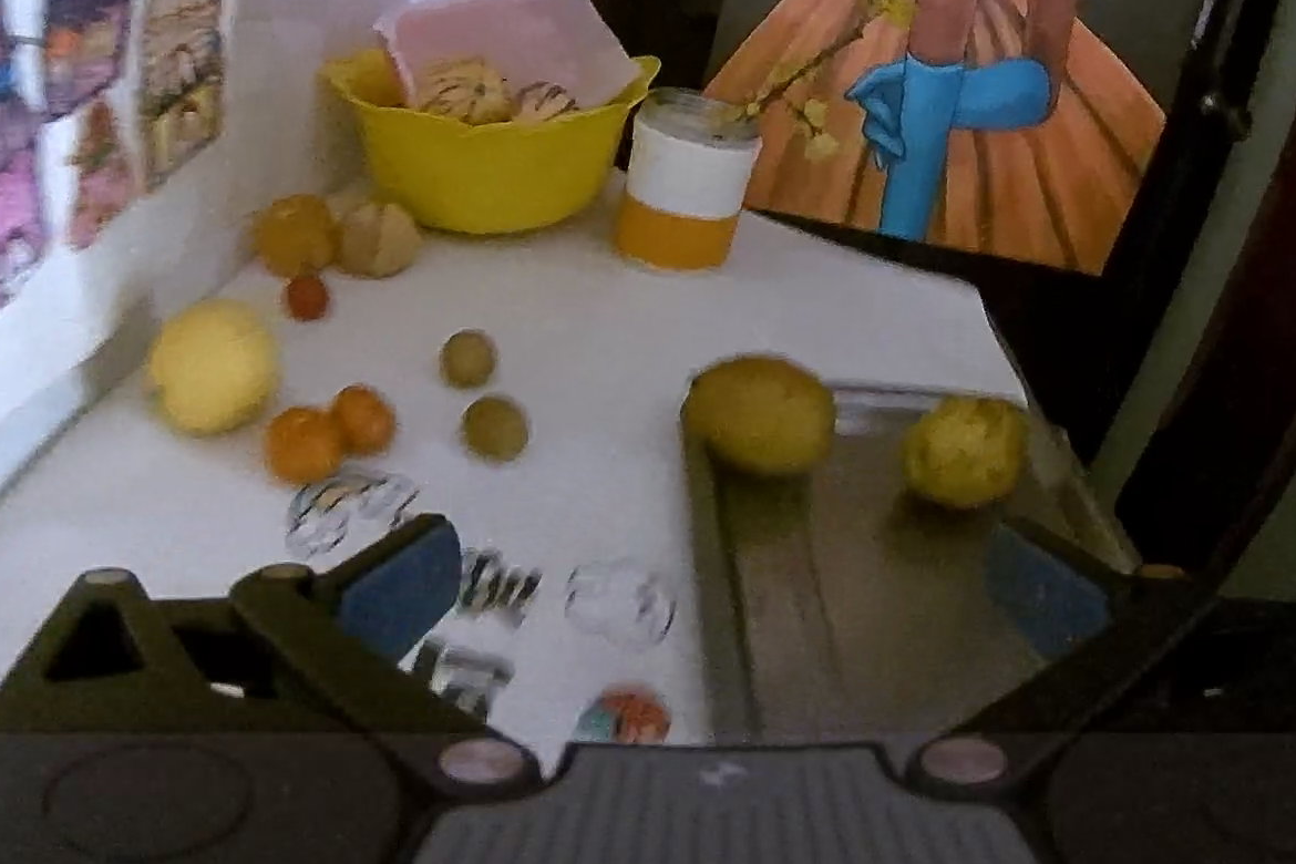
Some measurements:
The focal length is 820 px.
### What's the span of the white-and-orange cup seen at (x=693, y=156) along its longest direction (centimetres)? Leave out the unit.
11.4

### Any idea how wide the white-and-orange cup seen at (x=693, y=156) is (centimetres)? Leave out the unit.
7.5

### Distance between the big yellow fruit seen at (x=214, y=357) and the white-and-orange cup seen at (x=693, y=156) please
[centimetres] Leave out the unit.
30.3

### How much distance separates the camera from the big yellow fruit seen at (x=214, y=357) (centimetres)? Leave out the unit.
28.1

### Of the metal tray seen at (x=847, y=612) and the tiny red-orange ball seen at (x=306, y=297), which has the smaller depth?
metal tray

